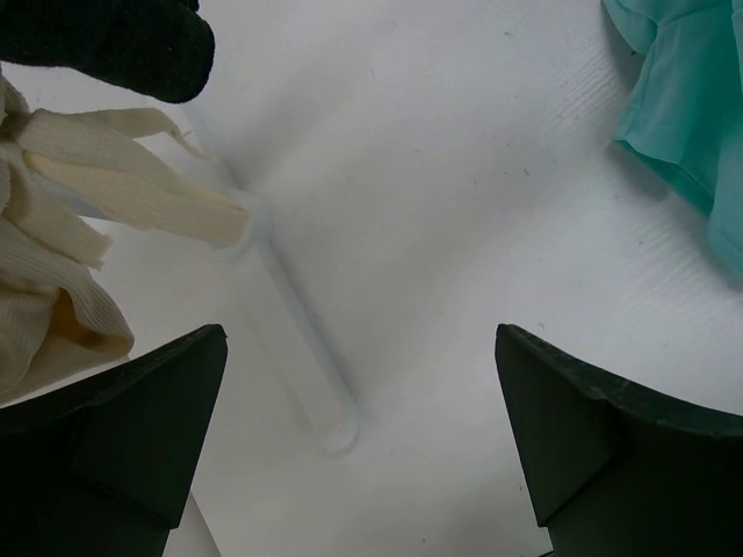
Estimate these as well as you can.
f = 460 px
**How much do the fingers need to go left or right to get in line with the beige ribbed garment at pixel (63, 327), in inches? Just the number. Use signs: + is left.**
3.1

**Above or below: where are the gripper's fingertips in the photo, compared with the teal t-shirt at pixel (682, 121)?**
below

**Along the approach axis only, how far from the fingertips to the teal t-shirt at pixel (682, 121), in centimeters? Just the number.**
11.7

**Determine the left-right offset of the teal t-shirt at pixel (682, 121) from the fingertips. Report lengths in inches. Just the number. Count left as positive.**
-6.1

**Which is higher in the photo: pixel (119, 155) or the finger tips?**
pixel (119, 155)

